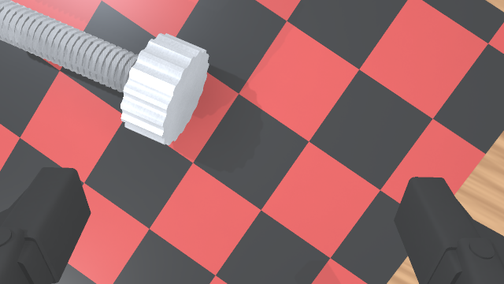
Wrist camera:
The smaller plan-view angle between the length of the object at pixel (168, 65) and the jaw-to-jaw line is 21°.
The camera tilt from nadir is 7°.
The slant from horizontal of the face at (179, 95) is 90°.
